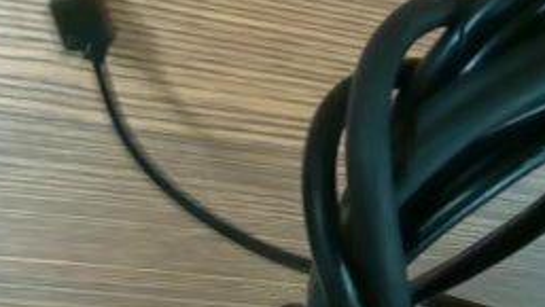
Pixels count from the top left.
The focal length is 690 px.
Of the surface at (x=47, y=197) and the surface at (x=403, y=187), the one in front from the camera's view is the surface at (x=403, y=187).
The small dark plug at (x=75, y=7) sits 217mm from the camera.
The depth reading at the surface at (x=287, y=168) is 234mm.
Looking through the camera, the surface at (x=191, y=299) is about 235mm away.
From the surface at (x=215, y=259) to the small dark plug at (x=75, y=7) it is 92mm.
